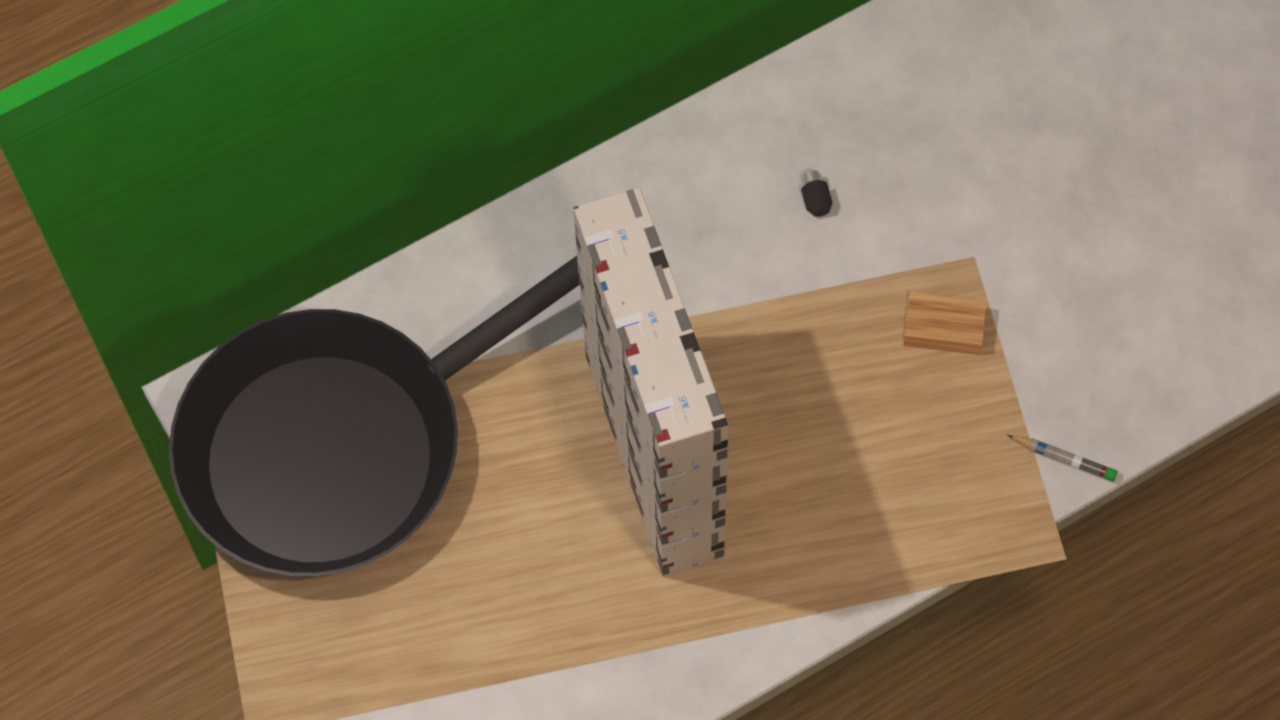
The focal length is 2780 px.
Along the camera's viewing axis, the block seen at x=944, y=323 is 2.4 meters out.
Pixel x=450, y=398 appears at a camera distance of 2.3 meters.
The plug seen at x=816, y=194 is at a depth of 2.4 meters.
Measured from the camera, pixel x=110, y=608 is 3.2 meters away.
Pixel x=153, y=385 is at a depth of 2.4 meters.
